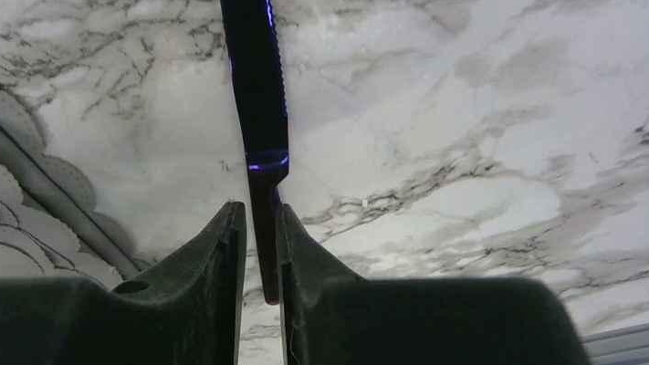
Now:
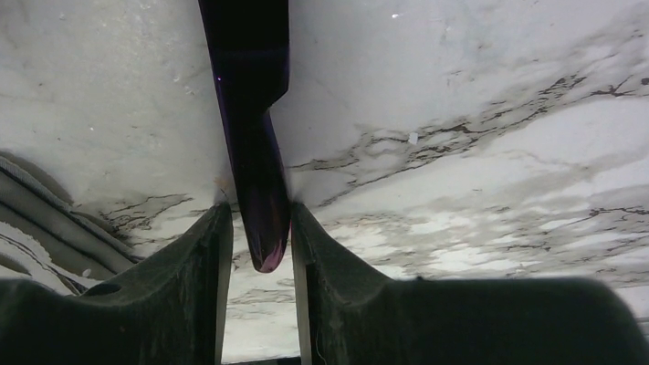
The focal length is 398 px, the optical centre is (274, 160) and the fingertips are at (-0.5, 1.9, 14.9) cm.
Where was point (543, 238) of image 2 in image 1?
[460, 272]
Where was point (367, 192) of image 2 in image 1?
[339, 240]
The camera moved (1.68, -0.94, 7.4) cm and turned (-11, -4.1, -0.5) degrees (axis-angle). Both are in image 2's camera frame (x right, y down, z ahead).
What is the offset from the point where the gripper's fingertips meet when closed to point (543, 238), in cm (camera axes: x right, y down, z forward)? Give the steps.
Same point in image 1: (460, 272)
Lens distortion: small
With the camera's turn undone = (460, 272) rotated by (11, 4.1, 0.5) degrees = (488, 197)
Disparity in x = 488 - 543 = -55 px
Pixels from centre = 488 - 274 = 214 px
Depth = (focal length * move right - pixels from centre * move ahead) / disparity = (398 * 1.68 - 214 * 7.4) / (-55) = (668.64 - 1583.6) / (-55) = -914.96 / (-55) = 16.6 cm
Right of the camera ≈ 11.4 cm
Down from the camera ≈ 3.3 cm
From the fingertips = (right, down, depth) - fingertips = (11.4, 3.3, 16.6) - (-0.5, 1.9, 14.9) = (11.9, 1.4, 1.7) cm
Between the fingers? no
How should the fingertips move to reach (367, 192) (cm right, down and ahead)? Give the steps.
Same point in image 1: (339, 240)
Lens distortion: small
With the camera's turn undone = (339, 240) rotated by (11, 4.1, 0.5) degrees = (367, 164)
Disparity in y = 164 - 192 = -28 px
Pixels from centre = 164 - 160 = 4 px
Depth = (focal length * move down - pixels from centre * move ahead) / disparity = (398 * (-0.94) - 4 * 7.4) / (-28) = (-374.12 - 29.6) / (-28) = -403.72 / (-28) = 14.4 cm
Right of the camera = (x - centre x) * depth / focal length = (367 - 274) * 14.4 / 398 = 3.4 cm
Down from the camera = (y - centre y) * depth / focal length = (192 - 160) * 14.4 / 398 = 1.2 cm
From the fingertips = (right, down, depth) - fingertips = (3.4, 1.2, 14.4) - (-0.5, 1.9, 14.9) = (3.9, -0.7, -0.5) cm
Between the fingers? maybe
